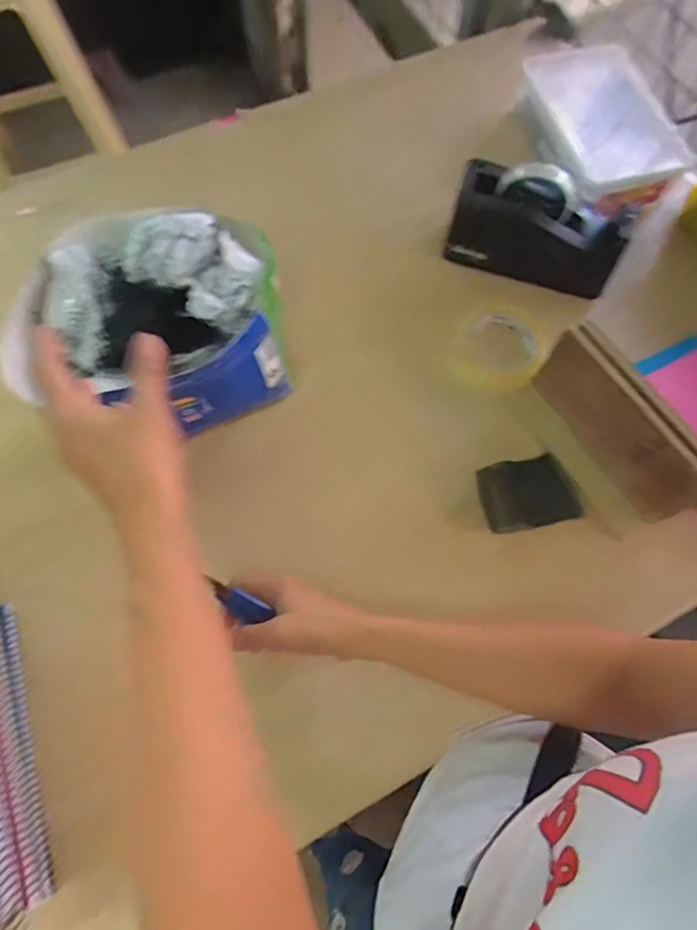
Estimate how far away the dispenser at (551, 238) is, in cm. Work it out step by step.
Edges: (455, 204), (623, 254)
Real size ≈ 20.7 cm
Size in the image = √((623 − 455)² + (254 − 204)²) = 175 px
Focal length ≈ 530 px
Depth = focal length × real size ÷ size in the image = 530 × 20.7 ÷ 175 = 62.7 cm
